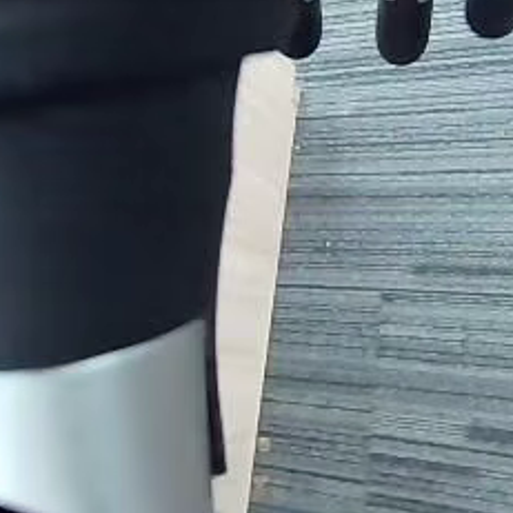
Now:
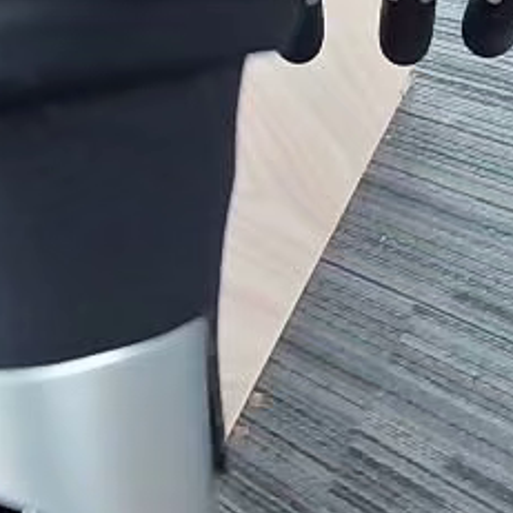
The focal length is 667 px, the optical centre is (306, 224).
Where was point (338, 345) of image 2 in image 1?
[323, 361]
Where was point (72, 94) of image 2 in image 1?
on the gripper
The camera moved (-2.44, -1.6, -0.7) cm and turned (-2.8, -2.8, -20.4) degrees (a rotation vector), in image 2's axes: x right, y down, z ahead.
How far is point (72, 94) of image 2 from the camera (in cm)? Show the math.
Match in image 1: it moves with the camera, so can't triangulate
Depth by eye ≈ 4.8 cm
